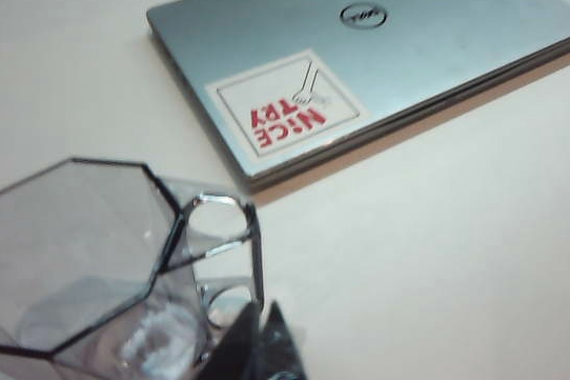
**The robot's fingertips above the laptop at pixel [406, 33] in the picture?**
no

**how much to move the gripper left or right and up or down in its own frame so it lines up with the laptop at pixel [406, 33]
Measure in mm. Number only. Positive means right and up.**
85, -41

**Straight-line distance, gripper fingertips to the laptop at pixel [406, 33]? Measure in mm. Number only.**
329

